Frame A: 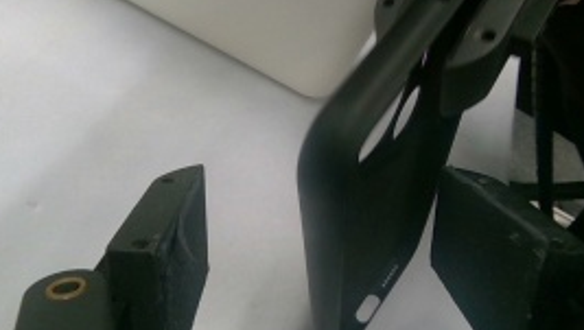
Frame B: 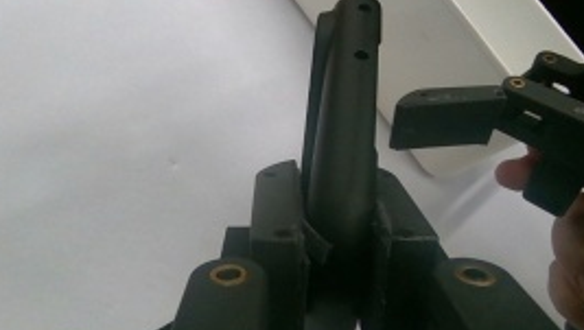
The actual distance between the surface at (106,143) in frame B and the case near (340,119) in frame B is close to 18 cm.
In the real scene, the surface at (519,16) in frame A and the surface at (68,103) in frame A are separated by 23 cm, point to point.
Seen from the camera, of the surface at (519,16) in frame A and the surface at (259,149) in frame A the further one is the surface at (259,149) in frame A.
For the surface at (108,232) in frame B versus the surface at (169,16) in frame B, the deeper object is the surface at (169,16) in frame B.
